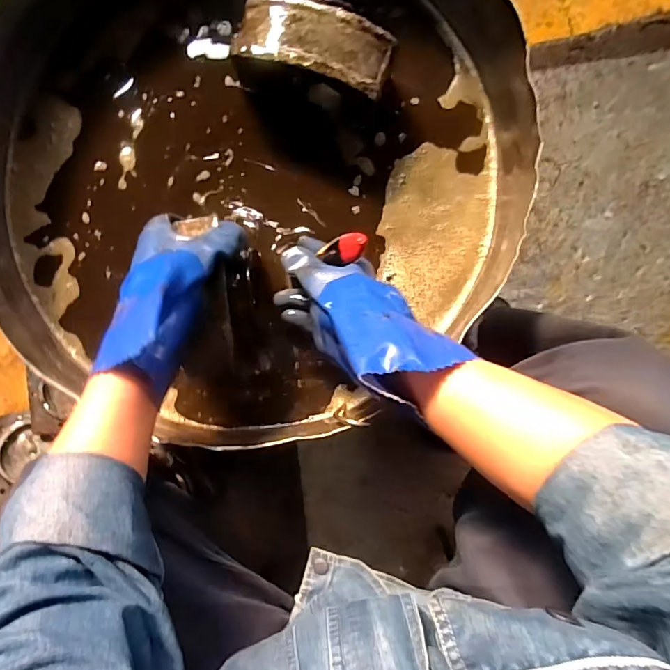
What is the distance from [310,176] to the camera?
54.0cm

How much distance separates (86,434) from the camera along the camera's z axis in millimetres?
313

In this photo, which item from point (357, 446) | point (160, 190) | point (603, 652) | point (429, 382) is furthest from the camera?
point (357, 446)

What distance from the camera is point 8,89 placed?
18.51 inches

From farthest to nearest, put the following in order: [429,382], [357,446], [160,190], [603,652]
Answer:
[357,446] → [160,190] → [429,382] → [603,652]

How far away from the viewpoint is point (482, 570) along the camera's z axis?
415mm

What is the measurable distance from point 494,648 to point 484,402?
0.481 ft

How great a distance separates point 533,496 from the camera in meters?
0.319

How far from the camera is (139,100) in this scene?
20.25 inches

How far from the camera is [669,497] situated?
0.879ft

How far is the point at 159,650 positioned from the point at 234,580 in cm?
14.8

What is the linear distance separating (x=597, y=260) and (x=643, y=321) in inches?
5.19

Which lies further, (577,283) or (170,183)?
(577,283)

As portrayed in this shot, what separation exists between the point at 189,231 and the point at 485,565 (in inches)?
16.25

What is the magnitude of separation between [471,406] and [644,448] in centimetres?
9.3

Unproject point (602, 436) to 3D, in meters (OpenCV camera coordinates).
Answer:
(0.153, 0.061, 0.301)

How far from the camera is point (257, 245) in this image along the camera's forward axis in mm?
519

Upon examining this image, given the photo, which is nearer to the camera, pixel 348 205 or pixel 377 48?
pixel 377 48

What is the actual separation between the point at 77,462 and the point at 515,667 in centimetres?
28.0

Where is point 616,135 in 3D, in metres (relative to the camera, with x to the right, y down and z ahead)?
(0.454, -0.333, 0.874)

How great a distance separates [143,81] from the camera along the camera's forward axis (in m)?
0.516

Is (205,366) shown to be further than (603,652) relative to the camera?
Yes

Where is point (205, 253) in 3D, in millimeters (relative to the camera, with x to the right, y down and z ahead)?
(-119, -73, 396)
